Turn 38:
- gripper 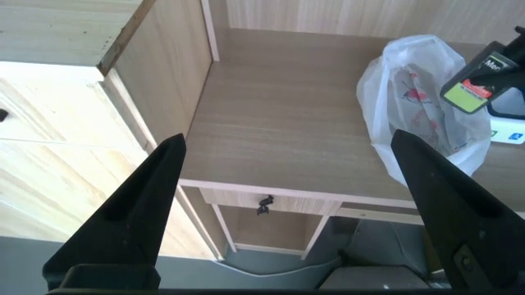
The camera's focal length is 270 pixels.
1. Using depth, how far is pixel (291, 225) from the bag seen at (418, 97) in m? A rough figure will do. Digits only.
0.66
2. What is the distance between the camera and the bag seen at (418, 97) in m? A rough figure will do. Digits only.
0.60
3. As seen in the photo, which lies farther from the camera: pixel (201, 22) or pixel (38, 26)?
pixel (201, 22)
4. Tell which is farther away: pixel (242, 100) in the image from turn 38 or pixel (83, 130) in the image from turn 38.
pixel (242, 100) in the image from turn 38
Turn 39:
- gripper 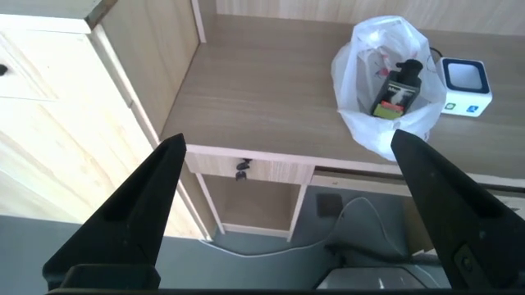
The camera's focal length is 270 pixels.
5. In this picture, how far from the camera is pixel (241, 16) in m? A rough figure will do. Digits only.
0.80
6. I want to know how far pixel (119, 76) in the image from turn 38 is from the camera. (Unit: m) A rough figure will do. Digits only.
0.30
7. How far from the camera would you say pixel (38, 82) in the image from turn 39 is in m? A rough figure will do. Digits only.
0.41
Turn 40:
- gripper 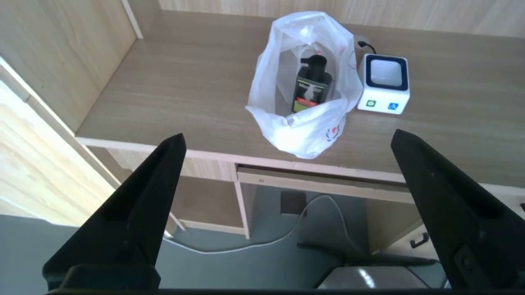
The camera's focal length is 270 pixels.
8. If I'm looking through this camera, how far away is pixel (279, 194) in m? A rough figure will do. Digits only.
1.25
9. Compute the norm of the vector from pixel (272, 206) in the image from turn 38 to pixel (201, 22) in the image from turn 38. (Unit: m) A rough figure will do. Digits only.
0.42
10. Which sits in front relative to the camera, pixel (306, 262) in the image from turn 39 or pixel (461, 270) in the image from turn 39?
pixel (461, 270) in the image from turn 39
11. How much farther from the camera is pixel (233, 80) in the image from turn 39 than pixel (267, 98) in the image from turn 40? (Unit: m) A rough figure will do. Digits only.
0.10
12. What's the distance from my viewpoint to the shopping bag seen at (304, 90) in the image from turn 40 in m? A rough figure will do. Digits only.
0.51
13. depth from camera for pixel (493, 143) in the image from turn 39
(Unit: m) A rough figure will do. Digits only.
0.55
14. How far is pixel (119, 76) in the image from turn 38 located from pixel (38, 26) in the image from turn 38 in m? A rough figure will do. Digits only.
0.11
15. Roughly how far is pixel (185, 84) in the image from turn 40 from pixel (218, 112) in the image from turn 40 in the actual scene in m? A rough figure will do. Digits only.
0.12
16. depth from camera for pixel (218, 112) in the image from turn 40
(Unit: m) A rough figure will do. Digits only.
0.58
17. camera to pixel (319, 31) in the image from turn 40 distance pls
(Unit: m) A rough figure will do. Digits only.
0.62
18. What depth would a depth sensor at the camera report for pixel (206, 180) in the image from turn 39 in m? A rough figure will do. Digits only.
0.76
